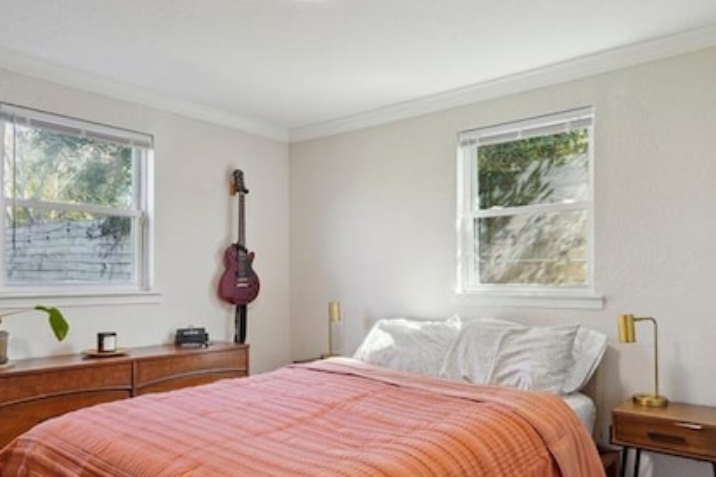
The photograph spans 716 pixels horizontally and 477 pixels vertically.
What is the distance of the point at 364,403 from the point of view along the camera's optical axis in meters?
2.33

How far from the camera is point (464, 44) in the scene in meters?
2.88

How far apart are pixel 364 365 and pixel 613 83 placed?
215cm

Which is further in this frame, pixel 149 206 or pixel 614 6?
pixel 149 206

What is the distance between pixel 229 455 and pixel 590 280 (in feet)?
7.26

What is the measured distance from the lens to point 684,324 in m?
2.60

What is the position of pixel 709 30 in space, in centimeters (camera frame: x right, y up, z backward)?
(173, 102, -259)

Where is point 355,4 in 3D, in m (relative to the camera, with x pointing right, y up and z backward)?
(0.00, 1.05, -2.50)

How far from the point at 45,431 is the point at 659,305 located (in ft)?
9.32

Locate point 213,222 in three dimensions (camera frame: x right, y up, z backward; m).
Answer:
(-1.08, 0.12, -4.15)

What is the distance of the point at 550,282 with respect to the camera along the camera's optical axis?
318 cm

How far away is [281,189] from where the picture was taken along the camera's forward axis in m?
4.64

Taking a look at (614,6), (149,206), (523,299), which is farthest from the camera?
(149,206)

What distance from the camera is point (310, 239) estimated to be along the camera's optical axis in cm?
451

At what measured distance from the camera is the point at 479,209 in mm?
3558

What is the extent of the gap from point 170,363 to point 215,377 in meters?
0.37

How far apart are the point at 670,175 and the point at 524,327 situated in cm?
110

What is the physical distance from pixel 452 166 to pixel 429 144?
260 mm

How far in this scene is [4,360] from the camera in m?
2.90

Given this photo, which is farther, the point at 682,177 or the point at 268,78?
the point at 268,78

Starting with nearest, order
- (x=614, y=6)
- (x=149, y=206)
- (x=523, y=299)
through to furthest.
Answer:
(x=614, y=6)
(x=523, y=299)
(x=149, y=206)

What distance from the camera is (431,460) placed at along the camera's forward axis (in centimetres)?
164

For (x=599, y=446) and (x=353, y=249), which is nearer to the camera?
(x=599, y=446)
